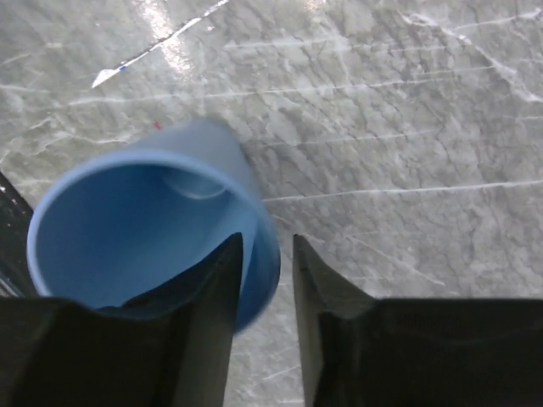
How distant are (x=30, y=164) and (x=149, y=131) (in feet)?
0.323

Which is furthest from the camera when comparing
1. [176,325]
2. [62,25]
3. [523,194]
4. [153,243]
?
[523,194]

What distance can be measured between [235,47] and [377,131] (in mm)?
108

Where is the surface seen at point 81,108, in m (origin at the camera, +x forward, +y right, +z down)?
(0.229, -0.136, -0.065)

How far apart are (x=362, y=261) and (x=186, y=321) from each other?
0.221 m

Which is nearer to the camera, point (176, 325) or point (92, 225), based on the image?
point (176, 325)

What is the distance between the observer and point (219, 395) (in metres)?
0.097

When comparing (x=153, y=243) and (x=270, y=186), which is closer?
(x=153, y=243)

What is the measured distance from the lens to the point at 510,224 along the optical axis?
0.246 meters

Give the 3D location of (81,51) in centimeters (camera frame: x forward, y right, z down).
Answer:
(21.5, -12.8, -9.8)

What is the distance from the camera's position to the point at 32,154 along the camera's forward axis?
24.4 cm

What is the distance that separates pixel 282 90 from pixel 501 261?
0.701ft

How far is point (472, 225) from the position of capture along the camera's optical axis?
248mm

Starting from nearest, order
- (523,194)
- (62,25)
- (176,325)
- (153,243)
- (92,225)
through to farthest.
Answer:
(176,325)
(92,225)
(153,243)
(62,25)
(523,194)

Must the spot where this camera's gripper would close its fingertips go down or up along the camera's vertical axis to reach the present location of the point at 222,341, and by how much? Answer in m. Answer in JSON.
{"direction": "down", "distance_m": 0.023}

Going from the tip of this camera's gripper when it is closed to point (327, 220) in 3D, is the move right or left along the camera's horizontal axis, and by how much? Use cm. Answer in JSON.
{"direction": "right", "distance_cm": 4.3}

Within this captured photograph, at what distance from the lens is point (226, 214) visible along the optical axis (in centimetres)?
21.8

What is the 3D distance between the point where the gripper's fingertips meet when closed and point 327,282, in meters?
0.062

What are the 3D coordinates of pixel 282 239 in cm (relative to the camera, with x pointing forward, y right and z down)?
(26.1, 0.3, 2.9)

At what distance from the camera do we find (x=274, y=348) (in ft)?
0.997

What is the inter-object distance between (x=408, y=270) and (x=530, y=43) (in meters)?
0.171

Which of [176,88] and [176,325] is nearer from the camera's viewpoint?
[176,325]

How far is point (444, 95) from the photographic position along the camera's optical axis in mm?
215

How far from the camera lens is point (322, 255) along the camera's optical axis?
0.264 m

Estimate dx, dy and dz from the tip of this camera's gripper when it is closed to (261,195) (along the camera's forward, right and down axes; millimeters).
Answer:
(98, -6, -23)

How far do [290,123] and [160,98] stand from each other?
0.292 ft

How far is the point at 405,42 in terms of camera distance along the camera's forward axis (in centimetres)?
20.4
